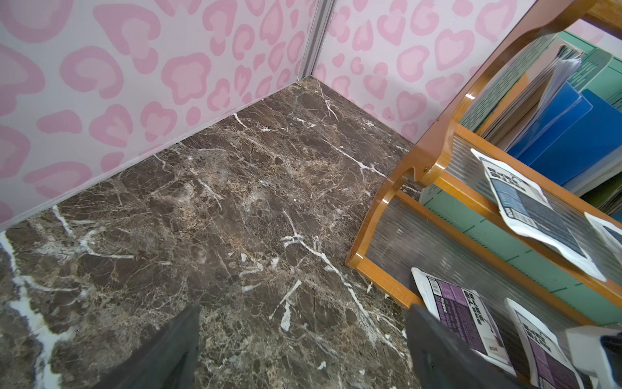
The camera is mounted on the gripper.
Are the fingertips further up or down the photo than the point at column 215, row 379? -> In the photo, the fingertips appear further up.
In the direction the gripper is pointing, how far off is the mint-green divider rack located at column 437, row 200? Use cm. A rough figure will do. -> Roughly 27 cm ahead of the tips.
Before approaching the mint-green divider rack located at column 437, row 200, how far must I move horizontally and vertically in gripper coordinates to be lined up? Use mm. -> Move 234 mm right and 93 mm down.
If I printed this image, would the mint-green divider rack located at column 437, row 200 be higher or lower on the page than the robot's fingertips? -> In the image, the mint-green divider rack located at column 437, row 200 appears higher than the robot's fingertips.
